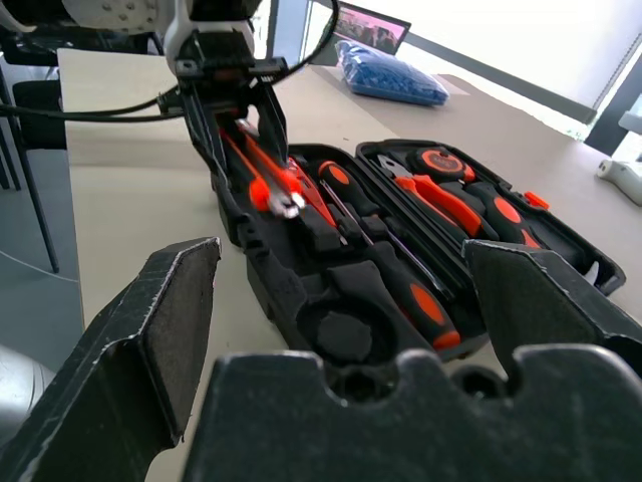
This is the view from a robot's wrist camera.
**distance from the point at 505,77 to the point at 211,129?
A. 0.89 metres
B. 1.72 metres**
A

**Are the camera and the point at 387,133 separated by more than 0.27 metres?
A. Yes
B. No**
A

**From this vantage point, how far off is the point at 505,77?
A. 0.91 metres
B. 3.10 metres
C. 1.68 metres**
A

